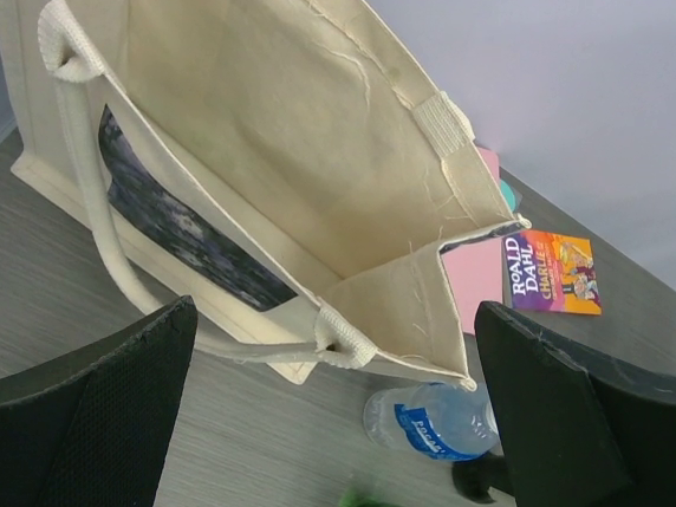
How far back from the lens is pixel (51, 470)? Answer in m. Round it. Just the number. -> 0.08
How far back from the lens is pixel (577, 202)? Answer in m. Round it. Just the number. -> 0.77
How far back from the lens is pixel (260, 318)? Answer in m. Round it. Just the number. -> 0.50
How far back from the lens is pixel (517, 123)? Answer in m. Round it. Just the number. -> 0.68
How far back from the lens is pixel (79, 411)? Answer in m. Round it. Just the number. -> 0.08
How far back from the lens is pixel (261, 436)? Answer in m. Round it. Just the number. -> 0.47
